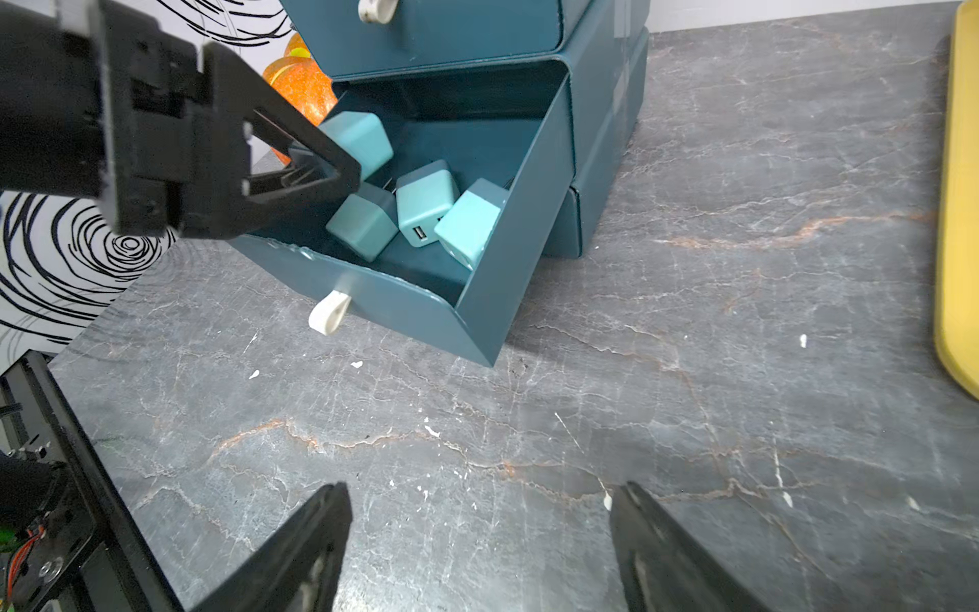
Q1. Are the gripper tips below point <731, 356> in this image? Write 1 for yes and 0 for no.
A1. 1

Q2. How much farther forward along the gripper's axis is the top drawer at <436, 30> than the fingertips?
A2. 6.7 in

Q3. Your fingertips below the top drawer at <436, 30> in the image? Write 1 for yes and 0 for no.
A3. 1

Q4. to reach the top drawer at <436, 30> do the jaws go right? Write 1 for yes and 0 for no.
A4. 0

